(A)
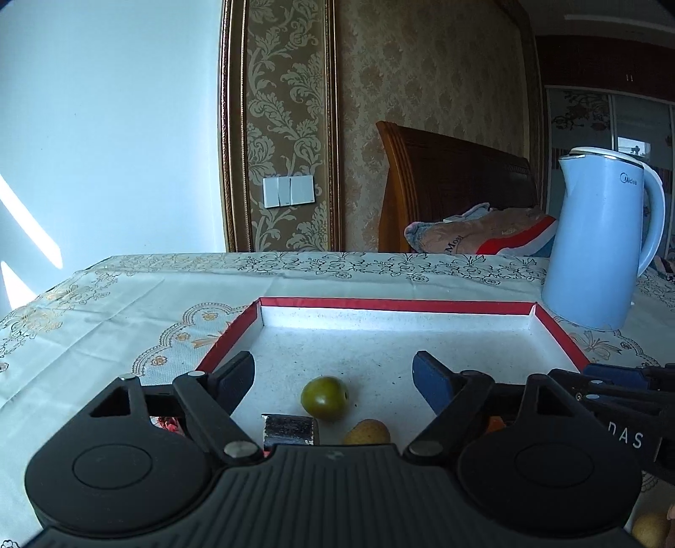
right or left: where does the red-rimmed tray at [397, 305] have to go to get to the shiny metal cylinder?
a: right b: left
b

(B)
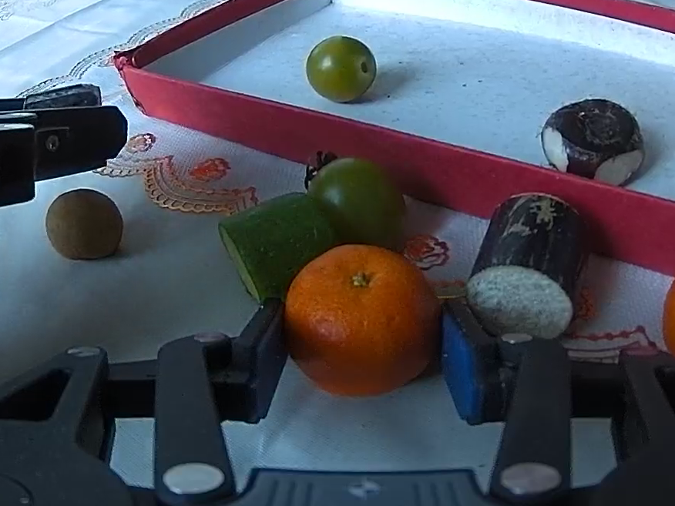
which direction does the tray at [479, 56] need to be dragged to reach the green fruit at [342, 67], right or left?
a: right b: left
b

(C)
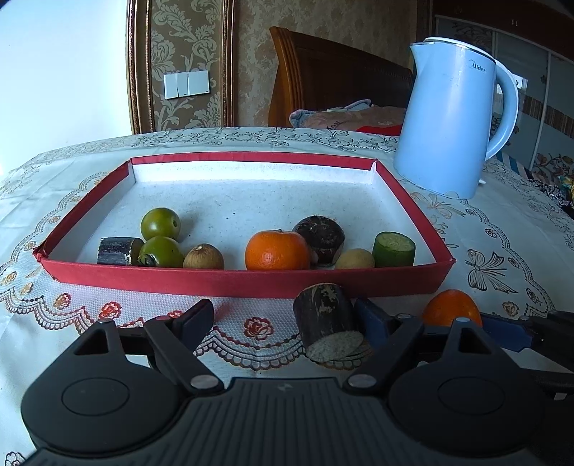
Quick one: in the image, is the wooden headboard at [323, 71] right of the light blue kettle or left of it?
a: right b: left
b

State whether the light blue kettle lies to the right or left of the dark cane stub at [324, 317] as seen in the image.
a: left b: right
b

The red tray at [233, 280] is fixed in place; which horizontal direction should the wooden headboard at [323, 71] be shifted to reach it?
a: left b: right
a

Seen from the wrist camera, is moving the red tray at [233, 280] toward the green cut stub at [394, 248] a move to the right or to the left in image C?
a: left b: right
b

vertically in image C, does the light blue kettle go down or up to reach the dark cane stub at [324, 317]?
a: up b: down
b

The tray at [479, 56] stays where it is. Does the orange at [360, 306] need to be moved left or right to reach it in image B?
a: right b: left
a

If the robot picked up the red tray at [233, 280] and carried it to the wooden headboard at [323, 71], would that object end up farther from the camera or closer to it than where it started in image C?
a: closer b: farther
b

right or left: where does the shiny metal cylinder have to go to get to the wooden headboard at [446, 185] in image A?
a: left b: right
b

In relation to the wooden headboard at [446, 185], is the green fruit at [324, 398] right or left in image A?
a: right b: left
b

